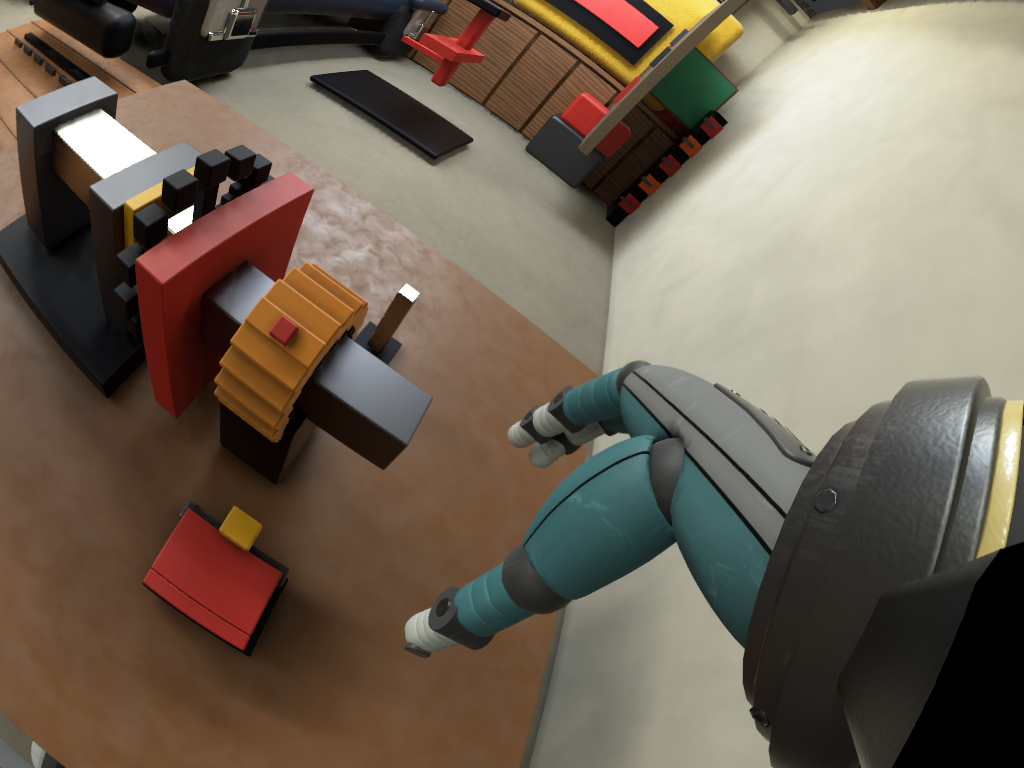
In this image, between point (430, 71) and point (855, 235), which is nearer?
point (855, 235)

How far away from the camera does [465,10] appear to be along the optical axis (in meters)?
3.351

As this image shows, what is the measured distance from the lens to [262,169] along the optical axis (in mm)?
282

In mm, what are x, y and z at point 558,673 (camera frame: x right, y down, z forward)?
(168, 1044, 1230)

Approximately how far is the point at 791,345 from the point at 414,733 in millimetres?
1557

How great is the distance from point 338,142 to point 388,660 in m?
2.733

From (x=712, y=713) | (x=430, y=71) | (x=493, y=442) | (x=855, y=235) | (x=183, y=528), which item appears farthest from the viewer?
(x=430, y=71)

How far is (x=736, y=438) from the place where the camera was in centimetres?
6.5

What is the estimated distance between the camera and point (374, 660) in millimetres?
348

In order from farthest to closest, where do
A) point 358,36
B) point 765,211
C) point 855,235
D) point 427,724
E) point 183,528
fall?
1. point 358,36
2. point 765,211
3. point 855,235
4. point 427,724
5. point 183,528

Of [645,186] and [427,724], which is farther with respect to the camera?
[645,186]

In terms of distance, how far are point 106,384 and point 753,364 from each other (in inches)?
69.11

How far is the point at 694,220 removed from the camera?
8.683 ft

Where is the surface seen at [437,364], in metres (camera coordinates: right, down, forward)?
(-0.114, -0.030, 0.624)

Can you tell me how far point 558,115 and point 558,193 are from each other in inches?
38.89

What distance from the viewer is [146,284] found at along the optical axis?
0.196 metres

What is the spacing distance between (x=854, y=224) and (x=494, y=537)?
1819mm

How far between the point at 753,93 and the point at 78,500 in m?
5.238

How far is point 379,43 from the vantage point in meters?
3.151

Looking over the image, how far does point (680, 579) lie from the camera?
111.3 centimetres

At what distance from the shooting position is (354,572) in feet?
1.285

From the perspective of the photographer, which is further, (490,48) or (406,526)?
(490,48)

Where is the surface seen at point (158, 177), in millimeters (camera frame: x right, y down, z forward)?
(-313, -183, 237)
